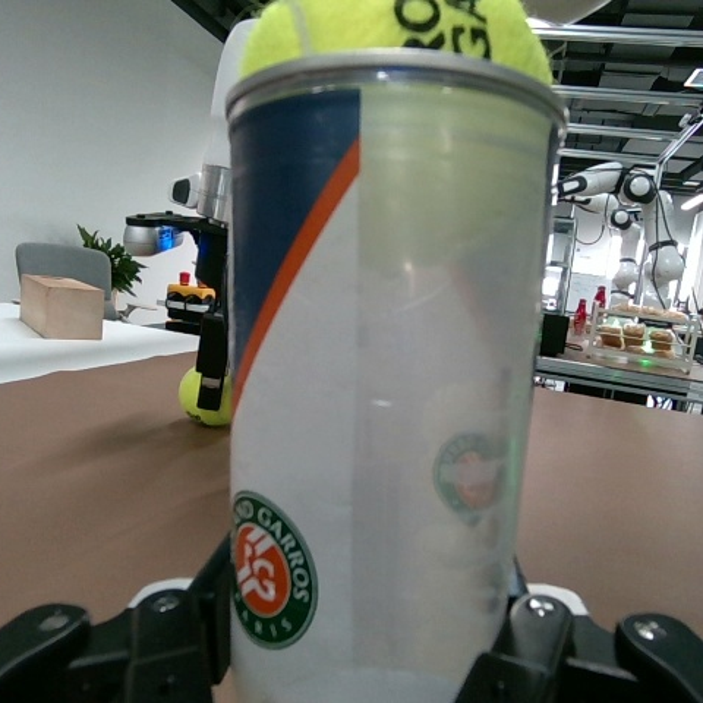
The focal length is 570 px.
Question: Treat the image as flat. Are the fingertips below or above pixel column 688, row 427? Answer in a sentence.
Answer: In the image, the fingertips are below pixel column 688, row 427.

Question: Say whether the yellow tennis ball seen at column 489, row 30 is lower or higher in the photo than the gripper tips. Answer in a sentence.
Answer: The yellow tennis ball seen at column 489, row 30 is higher in the photo.

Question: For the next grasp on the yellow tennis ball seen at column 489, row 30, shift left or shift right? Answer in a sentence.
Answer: It's right for the yellow tennis ball seen at column 489, row 30.

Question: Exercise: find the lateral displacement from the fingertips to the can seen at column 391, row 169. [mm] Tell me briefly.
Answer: Approximately 8 mm right.

